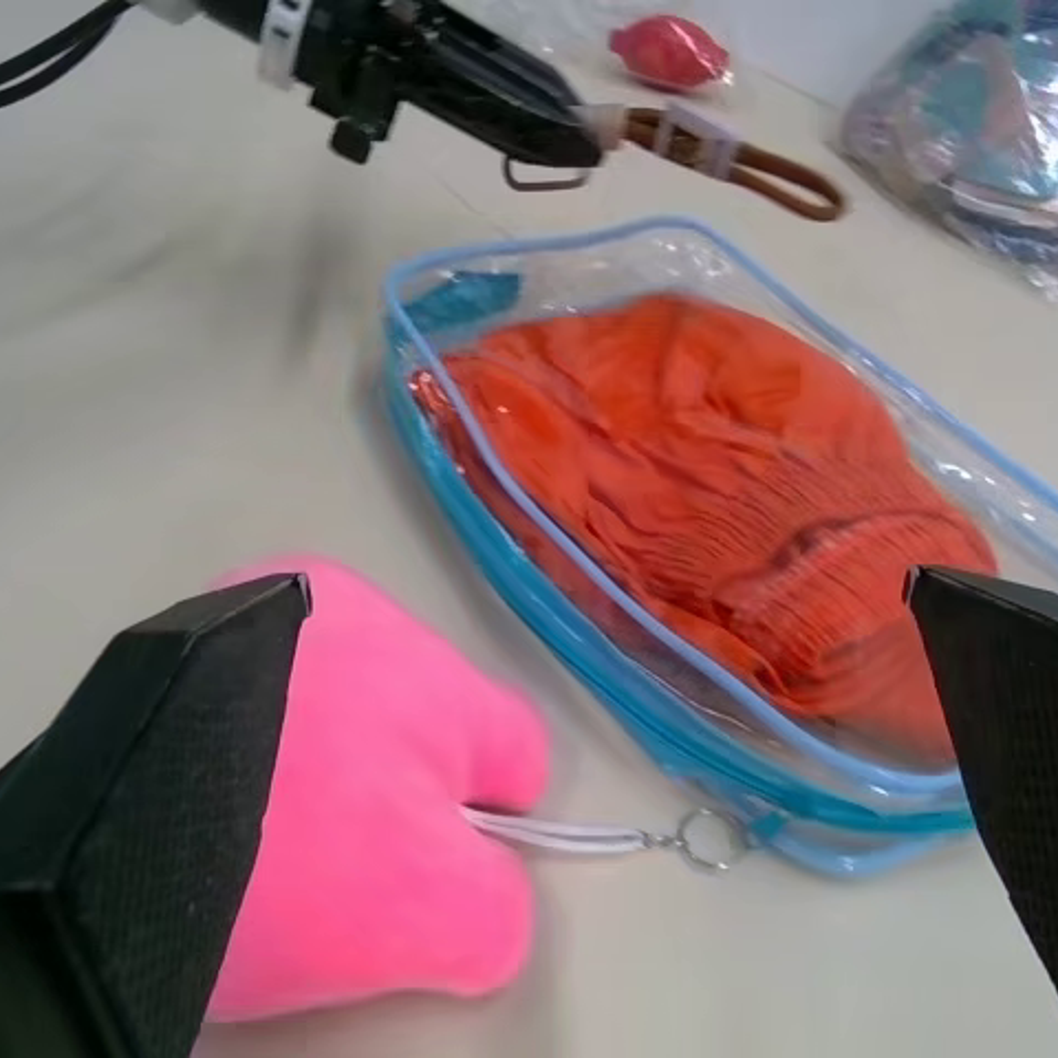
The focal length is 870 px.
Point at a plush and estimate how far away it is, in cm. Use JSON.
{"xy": [375, 893], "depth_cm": 16.4}
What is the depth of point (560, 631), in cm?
23.2
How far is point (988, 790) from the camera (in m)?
0.084
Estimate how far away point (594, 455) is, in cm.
28.0
